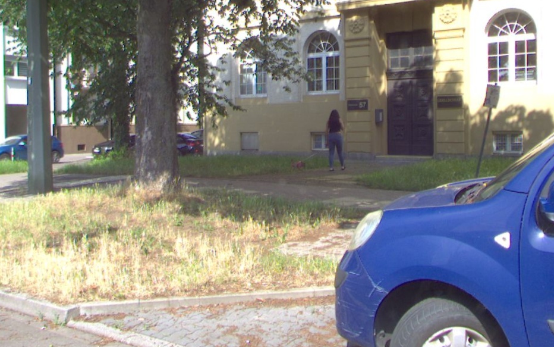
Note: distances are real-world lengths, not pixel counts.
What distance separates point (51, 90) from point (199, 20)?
6.50 metres

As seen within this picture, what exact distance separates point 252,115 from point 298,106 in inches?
86.0

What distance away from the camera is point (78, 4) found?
1511 cm

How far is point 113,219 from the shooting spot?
8.38 metres

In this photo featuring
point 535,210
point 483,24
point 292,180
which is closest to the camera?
point 535,210

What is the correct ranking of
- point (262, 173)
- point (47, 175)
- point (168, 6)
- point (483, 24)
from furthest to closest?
point (483, 24) > point (262, 173) > point (47, 175) > point (168, 6)

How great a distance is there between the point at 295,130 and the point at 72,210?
14.5 meters

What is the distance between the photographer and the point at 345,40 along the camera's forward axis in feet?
67.9

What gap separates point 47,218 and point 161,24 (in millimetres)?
3602

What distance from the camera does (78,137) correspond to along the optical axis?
123 feet

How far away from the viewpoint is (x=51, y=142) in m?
11.9

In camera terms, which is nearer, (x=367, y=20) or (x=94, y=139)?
(x=367, y=20)

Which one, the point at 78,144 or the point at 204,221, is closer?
the point at 204,221

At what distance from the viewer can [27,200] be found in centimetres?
964

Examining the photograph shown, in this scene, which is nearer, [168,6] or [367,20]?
[168,6]

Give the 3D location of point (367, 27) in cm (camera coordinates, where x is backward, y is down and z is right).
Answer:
(-2031, -492, 317)

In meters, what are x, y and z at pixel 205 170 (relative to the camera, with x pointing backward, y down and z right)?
(-16.01, -0.09, -1.96)

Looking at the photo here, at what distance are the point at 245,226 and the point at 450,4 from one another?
541 inches

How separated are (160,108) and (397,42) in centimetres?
1311

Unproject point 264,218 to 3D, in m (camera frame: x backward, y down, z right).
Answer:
(-8.12, 0.59, -0.18)

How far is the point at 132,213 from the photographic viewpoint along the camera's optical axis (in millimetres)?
8682

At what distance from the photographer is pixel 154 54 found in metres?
9.65

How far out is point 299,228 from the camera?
7620mm
